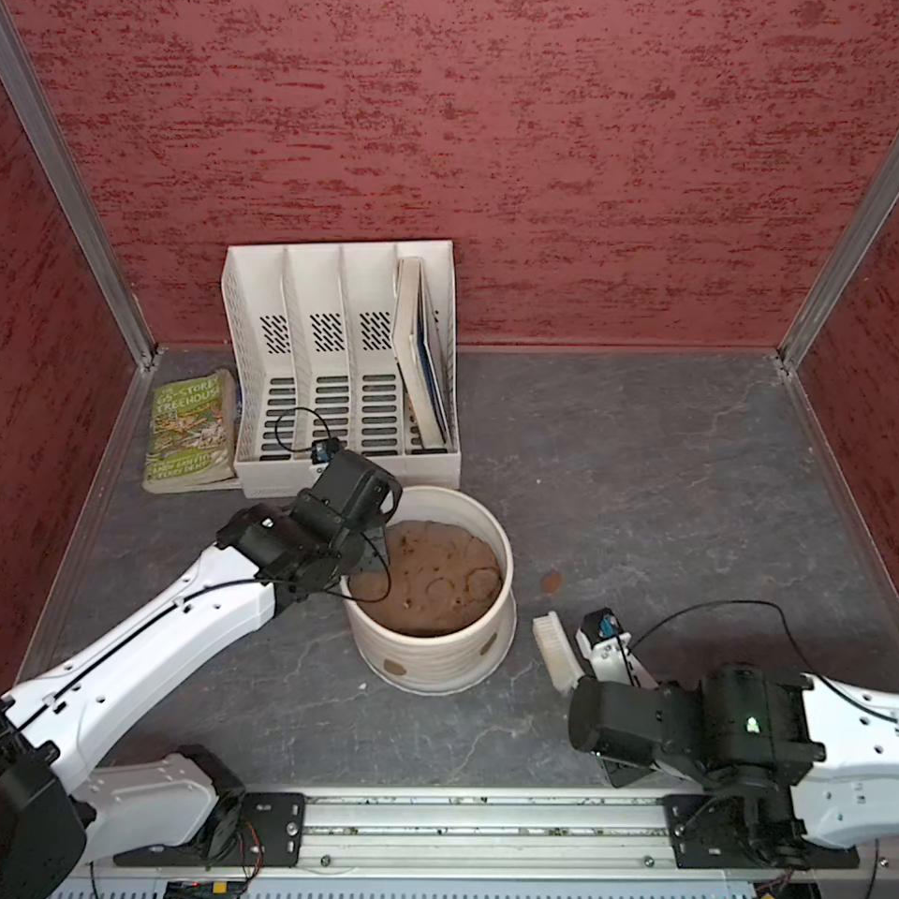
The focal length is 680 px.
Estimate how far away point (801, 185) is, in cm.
101.9
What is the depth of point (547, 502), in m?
1.044
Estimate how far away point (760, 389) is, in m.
1.188
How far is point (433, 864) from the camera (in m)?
0.745
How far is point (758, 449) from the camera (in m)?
1.106
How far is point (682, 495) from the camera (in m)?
1.051
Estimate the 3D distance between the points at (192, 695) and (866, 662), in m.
0.873
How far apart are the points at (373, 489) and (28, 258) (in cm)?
65.5
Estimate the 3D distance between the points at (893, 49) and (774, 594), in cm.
73.3
